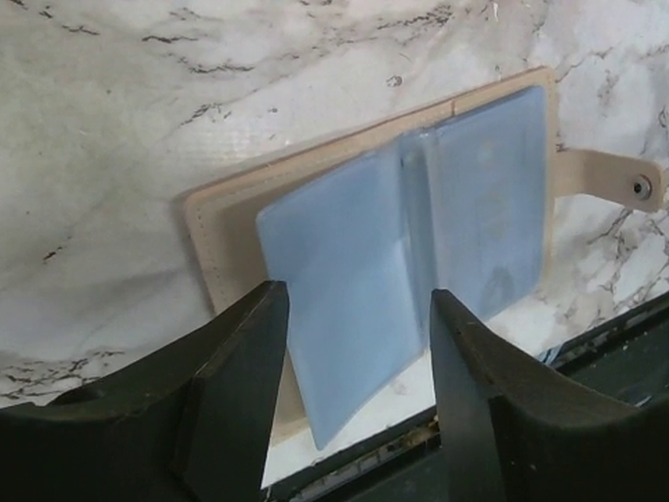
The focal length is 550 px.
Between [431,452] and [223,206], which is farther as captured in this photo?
[431,452]

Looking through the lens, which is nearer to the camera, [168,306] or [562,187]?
[168,306]

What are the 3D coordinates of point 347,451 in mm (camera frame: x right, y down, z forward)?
(6, 89, 244)

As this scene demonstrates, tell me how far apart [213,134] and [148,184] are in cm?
2.2

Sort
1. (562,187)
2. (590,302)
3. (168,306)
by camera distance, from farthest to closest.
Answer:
(590,302), (562,187), (168,306)

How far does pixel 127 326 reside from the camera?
6.36 inches

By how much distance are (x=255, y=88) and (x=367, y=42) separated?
0.133 ft

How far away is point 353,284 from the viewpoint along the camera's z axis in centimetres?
18.7

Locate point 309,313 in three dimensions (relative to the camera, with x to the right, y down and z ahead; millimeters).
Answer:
(-8, 20, 173)

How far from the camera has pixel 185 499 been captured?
0.080m

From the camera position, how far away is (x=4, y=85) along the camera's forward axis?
0.126 metres

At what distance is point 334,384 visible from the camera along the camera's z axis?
190 mm

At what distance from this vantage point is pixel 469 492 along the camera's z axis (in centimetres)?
8.6

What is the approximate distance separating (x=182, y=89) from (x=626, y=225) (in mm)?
256

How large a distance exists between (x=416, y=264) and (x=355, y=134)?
0.188 feet

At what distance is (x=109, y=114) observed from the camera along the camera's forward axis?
139mm

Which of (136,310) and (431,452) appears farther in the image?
(431,452)

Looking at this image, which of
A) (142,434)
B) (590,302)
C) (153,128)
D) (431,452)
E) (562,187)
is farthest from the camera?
(590,302)

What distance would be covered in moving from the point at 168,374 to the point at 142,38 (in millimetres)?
89

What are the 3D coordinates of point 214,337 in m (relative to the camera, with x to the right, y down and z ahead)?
(-0.023, 0.016, 0.106)

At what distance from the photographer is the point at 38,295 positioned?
0.478ft

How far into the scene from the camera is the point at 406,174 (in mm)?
191

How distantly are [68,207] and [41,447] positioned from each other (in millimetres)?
106
